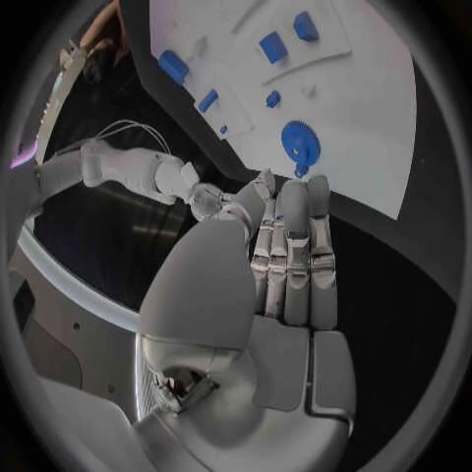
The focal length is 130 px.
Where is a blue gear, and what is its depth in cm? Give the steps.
Position in the image: (300, 142)
Edge pixels: (292, 122), (310, 165)
Apparent span = √((310 − 292)² + (165 − 122)²) = 47 px
Actual span ≈ 5.7 cm
Depth = focal length × actual span / apparent span = 130 × 5.7 / 47 = 15.8 cm
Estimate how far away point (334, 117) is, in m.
0.10
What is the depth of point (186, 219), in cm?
135.5
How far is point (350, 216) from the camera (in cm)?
20.3
